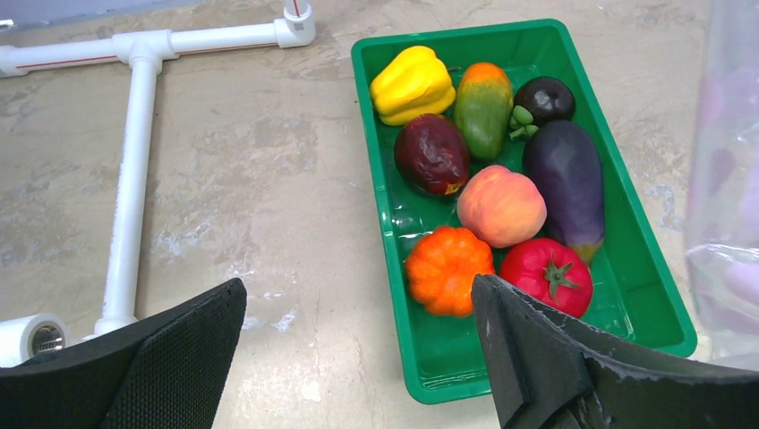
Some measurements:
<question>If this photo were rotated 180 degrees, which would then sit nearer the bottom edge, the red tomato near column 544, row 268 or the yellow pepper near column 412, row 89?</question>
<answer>The yellow pepper</answer>
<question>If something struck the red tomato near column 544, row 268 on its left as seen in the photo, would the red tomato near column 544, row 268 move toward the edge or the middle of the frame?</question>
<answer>The edge</answer>
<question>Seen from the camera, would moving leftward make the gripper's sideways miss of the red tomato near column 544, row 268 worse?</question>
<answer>Yes</answer>
